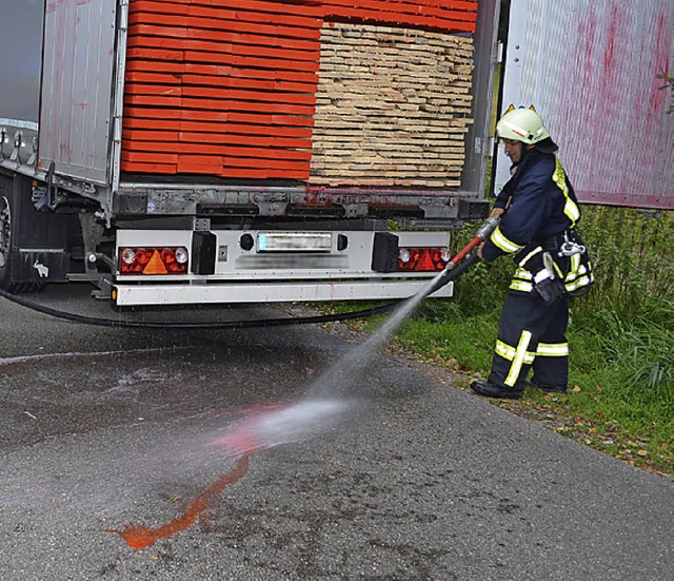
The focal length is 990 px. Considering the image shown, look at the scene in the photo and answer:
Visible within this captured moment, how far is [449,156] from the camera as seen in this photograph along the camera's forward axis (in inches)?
287

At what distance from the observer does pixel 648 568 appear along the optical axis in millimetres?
4098

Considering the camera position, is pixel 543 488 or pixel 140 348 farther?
pixel 140 348

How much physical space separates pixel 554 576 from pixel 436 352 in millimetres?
4082

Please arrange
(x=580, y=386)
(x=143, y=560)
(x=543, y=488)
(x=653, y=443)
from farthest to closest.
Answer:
(x=580, y=386), (x=653, y=443), (x=543, y=488), (x=143, y=560)

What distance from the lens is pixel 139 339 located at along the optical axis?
311 inches

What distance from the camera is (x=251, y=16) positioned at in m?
6.45

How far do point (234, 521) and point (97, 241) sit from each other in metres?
3.53

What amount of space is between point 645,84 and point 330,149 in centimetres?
284

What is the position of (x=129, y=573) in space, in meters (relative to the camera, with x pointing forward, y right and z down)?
(3.72, -0.78, 1.06)

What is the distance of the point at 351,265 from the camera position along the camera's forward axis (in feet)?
23.4

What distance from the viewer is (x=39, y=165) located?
766 centimetres

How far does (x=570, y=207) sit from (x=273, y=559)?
3.60 metres

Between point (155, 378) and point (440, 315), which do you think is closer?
point (155, 378)

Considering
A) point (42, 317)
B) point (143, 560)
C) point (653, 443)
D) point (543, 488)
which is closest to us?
point (143, 560)

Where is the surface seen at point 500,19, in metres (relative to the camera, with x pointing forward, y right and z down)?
(7.27, 1.20, -1.98)

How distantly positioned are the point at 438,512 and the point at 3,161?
5.61 metres

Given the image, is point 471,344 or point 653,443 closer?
point 653,443

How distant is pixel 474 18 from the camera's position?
7.27 m

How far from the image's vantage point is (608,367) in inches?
285

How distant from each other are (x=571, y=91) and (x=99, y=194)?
3.71m

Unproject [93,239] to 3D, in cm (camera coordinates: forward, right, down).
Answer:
(736, -181, -38)

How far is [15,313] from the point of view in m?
8.57
